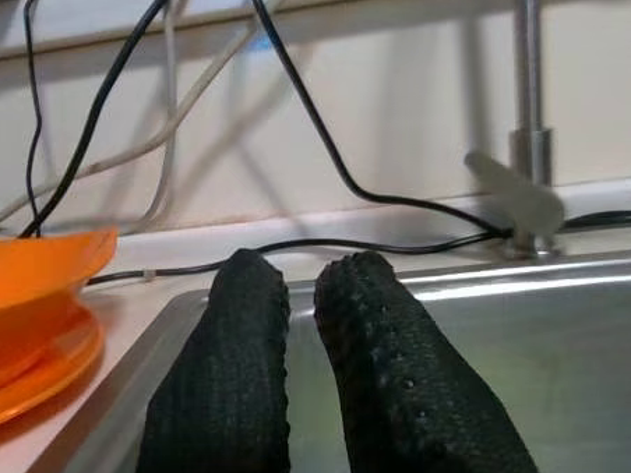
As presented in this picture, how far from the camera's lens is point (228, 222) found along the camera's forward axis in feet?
1.55

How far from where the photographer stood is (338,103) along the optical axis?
0.44m

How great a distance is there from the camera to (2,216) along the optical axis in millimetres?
440

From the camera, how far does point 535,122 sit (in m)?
0.38

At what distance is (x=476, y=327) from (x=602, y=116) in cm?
19.7

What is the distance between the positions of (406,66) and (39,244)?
29.9cm

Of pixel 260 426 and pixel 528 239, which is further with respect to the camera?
pixel 528 239

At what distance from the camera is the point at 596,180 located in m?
0.45

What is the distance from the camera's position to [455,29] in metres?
0.42

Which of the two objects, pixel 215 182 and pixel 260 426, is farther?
pixel 215 182

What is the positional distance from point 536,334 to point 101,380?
0.27m

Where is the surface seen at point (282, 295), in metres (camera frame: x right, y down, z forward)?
(-0.006, 0.010, 0.093)

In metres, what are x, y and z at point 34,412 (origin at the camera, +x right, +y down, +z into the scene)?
(-0.138, 0.086, 0.263)

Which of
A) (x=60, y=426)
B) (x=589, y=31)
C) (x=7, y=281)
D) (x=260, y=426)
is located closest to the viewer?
(x=260, y=426)

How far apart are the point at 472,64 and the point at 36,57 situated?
347 millimetres

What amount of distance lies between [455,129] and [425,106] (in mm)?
30

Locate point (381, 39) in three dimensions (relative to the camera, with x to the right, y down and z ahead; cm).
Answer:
(5.0, -15.1, 42.8)

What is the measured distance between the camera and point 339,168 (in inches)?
14.45

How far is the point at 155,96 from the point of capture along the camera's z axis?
44.1cm

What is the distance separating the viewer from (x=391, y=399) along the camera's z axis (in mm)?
67

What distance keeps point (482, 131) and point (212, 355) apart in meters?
0.41

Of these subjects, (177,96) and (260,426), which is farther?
(177,96)

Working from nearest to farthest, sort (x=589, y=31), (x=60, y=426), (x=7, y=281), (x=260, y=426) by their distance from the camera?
1. (x=260, y=426)
2. (x=60, y=426)
3. (x=7, y=281)
4. (x=589, y=31)
